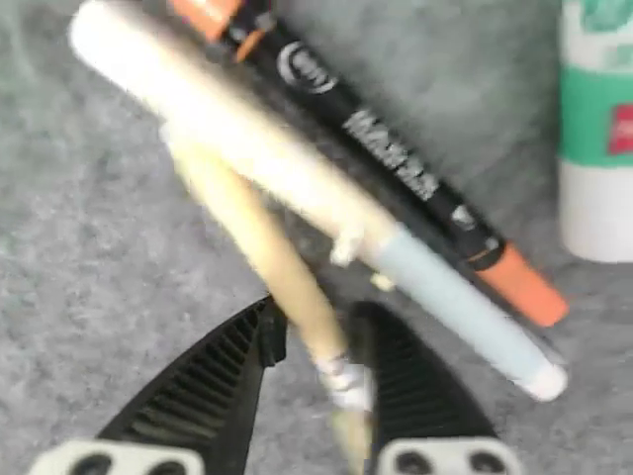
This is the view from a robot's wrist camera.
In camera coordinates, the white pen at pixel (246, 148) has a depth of 94 mm.
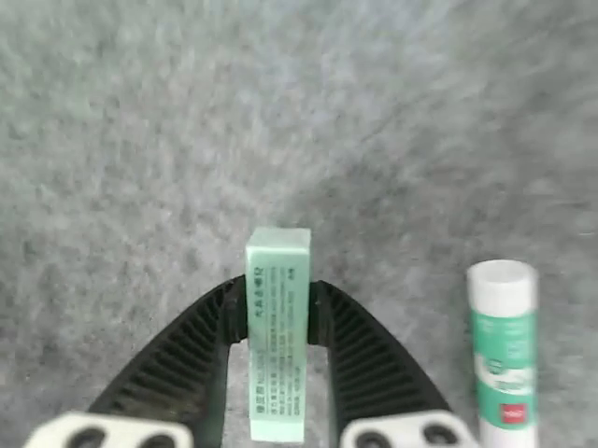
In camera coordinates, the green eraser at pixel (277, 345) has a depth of 122 mm.
